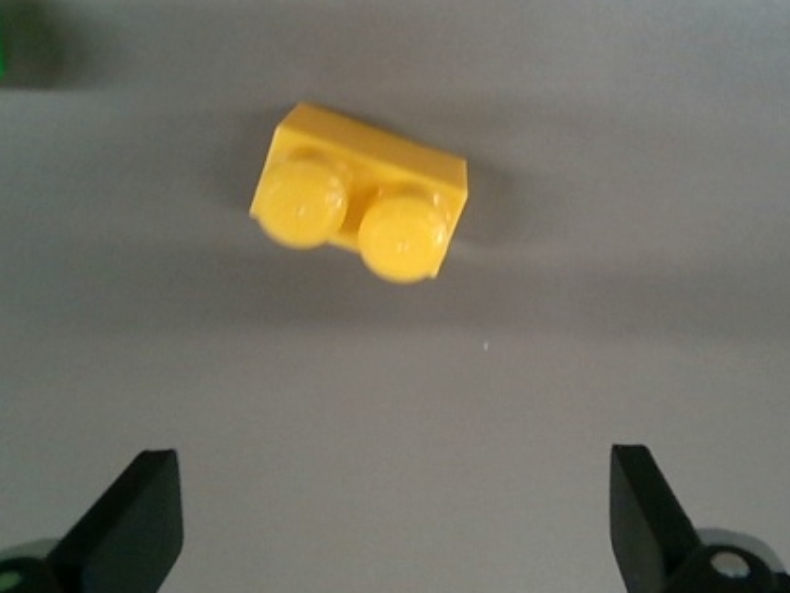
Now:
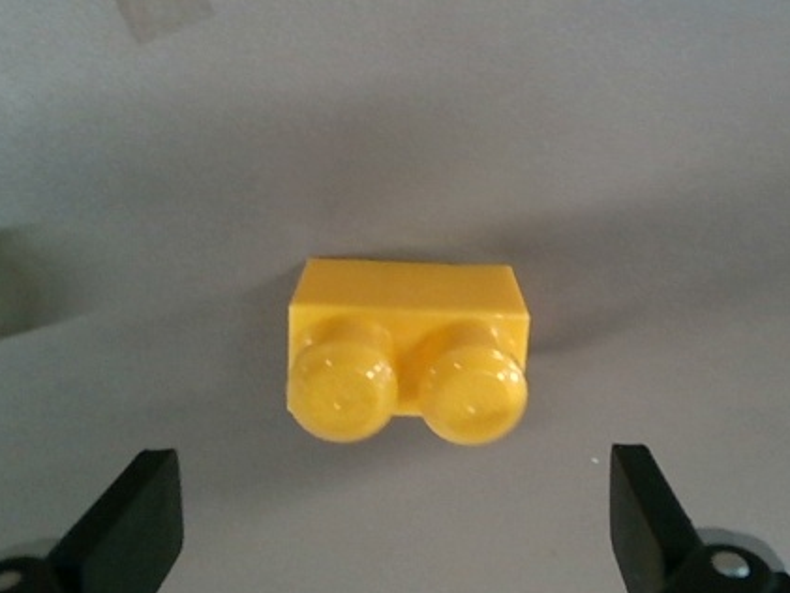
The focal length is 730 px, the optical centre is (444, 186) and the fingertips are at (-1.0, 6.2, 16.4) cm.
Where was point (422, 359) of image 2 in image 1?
[371, 202]
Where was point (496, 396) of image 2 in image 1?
[421, 245]
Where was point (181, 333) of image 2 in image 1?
[176, 131]
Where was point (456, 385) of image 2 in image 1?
[392, 226]
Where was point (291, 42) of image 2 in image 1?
out of view
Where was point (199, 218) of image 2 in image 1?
[219, 39]
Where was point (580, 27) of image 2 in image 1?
out of view
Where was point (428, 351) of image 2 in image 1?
[378, 197]
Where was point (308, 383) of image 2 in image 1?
[274, 189]
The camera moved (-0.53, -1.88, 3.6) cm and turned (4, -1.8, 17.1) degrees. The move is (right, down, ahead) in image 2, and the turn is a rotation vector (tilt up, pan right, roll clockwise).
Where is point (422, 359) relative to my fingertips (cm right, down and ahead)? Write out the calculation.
Match in image 1: (371, 202)
Lens distortion: small
With the camera's turn undone = (371, 202) rotated by (-4, 1.8, -17.1) degrees = (409, 270)
Shift in y = 270 - 359 = -89 px
Pixels from centre = 270 - 186 = 84 px
Depth = (focal length * move down - pixels from centre * move ahead) / shift = (730 * (-1.88) - 84 * 3.6) / (-89) = (-1372.4 - 302.4) / (-89) = -1674.8 / (-89) = 18.8 cm
Right of the camera = (x - centre x) * depth / focal length = (422 - 444) * 18.8 / 730 = -0.6 cm
Down from the camera = (y - centre y) * depth / focal length = (359 - 186) * 18.8 / 730 = 4.5 cm
From the fingertips = (right, down, depth) - fingertips = (-0.6, 4.5, 18.8) - (-1.0, 6.2, 16.4) = (0.4, -1.7, 2.4) cm
If I closed now, would that point be between the fingertips? no
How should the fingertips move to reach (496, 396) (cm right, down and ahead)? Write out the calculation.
Match in image 1: (421, 245)
Lens distortion: small
With the camera's turn undone = (421, 245) rotated by (-4, 1.8, -17.1) degrees = (470, 297)
Shift in y = 297 - 396 = -99 px
Pixels from centre = 297 - 186 = 111 px
Depth = (focal length * move down - pixels from centre * move ahead) / shift = (730 * (-1.88) - 111 * 3.6) / (-99) = (-1372.4 - 399.6) / (-99) = -1772 / (-99) = 17.9 cm
Right of the camera = (x - centre x) * depth / focal length = (496 - 444) * 17.9 / 730 = 1.3 cm
Down from the camera = (y - centre y) * depth / focal length = (396 - 186) * 17.9 / 730 = 5.1 cm
From the fingertips = (right, down, depth) - fingertips = (1.3, 5.1, 17.9) - (-1.0, 6.2, 16.4) = (2.3, -1.1, 1.5) cm
If I closed now, would that point be between the fingertips? no
